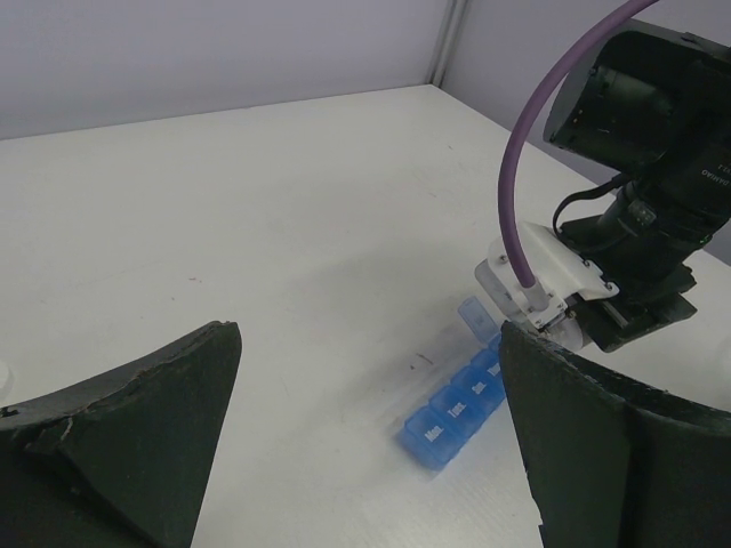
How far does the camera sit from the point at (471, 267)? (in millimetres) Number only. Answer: 484
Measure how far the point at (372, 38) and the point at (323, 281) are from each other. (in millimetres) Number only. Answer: 518
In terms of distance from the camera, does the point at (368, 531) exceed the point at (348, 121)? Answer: No.
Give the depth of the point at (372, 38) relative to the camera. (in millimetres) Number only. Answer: 745
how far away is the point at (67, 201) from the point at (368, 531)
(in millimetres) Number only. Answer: 407
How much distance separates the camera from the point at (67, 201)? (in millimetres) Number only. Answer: 434
